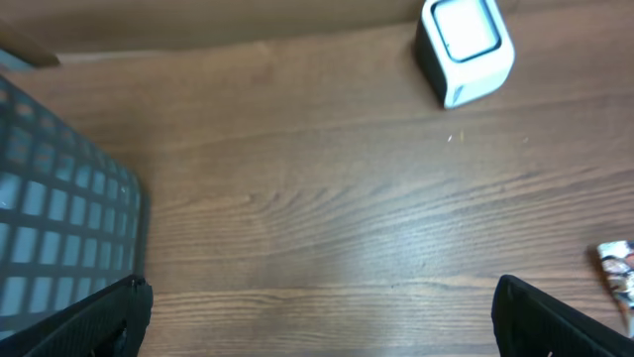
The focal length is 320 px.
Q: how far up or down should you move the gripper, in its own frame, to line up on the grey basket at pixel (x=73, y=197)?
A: Down 7.1 cm.
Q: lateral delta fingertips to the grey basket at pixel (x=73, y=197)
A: Left 22.3 cm.
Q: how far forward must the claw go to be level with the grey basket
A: 18.3 cm.
